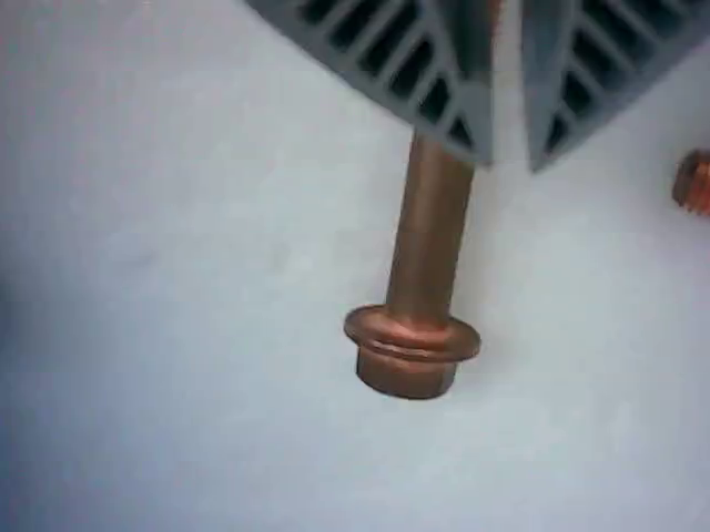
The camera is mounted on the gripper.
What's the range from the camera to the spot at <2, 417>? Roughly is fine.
About 172 mm.
